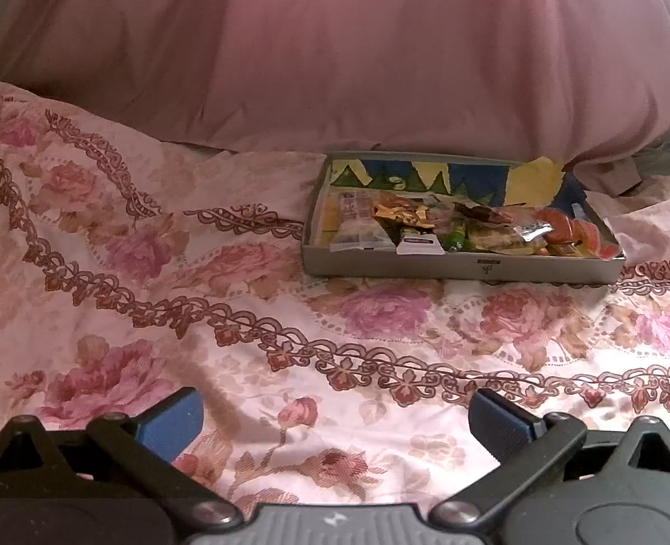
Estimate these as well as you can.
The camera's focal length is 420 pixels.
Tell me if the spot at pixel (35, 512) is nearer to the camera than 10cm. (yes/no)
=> Yes.
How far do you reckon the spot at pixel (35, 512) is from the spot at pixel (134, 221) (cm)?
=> 49.2
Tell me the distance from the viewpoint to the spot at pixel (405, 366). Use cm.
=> 31.7
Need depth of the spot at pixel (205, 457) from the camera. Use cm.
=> 23.3
